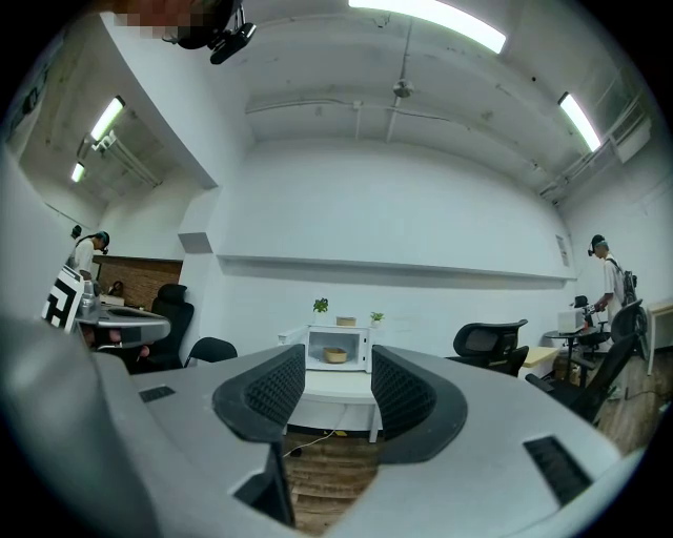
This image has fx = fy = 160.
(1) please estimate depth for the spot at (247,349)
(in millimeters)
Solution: It's 1198 mm away.
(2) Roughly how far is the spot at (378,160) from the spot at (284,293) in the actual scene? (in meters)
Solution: Approximately 1.728 m.
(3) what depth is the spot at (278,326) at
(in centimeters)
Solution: About 125.6 cm from the camera.
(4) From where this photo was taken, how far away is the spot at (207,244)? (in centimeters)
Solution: Looks like 119.2 cm.
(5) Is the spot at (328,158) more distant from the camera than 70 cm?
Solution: Yes.
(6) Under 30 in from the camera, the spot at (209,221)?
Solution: No.
